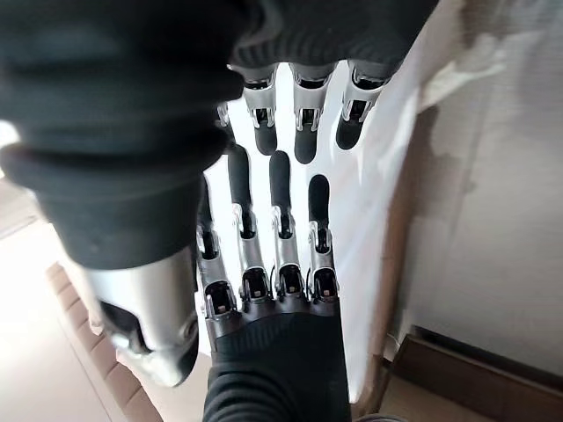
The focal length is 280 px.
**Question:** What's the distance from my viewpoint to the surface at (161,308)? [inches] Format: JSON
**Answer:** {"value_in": 3.0}

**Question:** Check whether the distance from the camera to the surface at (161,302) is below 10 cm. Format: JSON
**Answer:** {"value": true}

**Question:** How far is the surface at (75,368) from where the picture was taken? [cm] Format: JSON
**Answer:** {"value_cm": 95.4}

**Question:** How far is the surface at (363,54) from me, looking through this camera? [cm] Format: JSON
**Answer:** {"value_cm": 10.6}

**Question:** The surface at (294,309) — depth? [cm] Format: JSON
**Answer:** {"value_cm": 16.7}

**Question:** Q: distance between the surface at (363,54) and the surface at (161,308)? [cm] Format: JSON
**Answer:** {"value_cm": 11.4}

